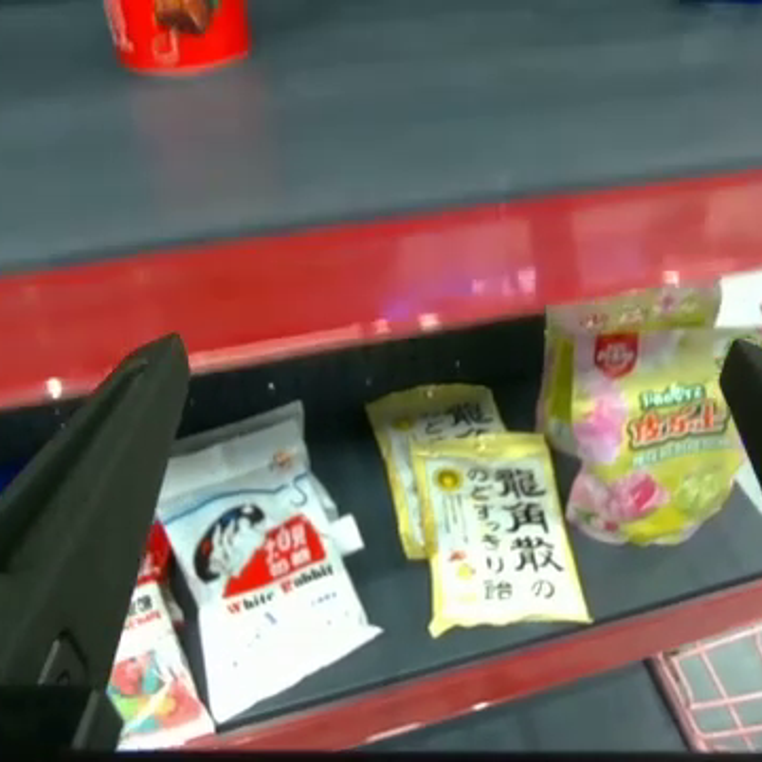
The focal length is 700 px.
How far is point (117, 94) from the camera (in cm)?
32.2
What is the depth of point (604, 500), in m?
0.60
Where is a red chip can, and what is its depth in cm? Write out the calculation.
Pixel: (176, 34)
Opposite edges: (113, 38), (248, 38)
Size in pixels = 248 - 113 = 135 px
Actual size ≈ 6.4 cm
Depth = focal length × actual size / size in pixels = 700 × 6.4 / 135 = 33.2 cm
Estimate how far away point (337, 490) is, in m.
0.66
